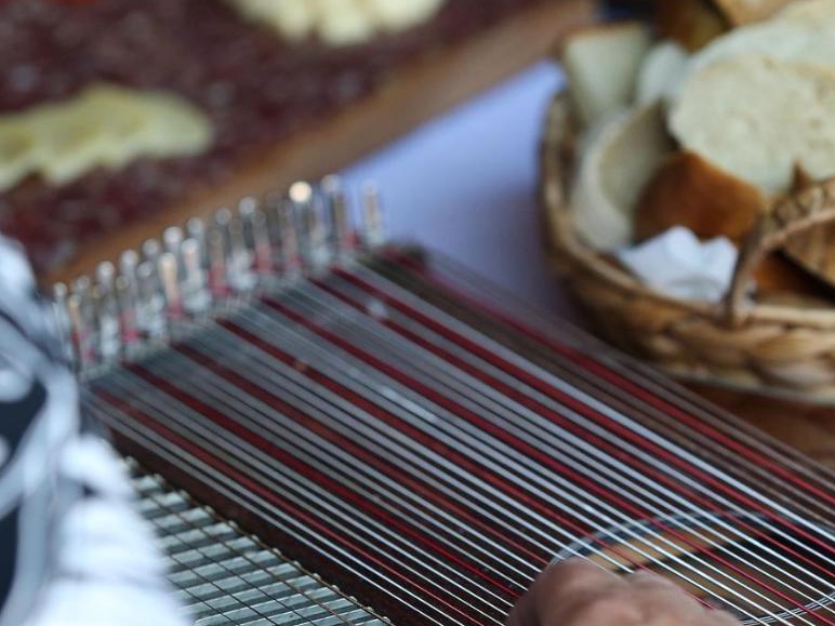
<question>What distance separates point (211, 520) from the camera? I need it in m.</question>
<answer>around 0.788 m</answer>
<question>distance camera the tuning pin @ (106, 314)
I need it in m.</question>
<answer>around 0.894 m</answer>
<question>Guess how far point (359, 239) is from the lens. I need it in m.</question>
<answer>around 0.947 m</answer>
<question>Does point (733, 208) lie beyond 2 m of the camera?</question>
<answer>no</answer>
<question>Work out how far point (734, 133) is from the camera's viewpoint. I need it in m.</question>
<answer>around 0.917 m</answer>
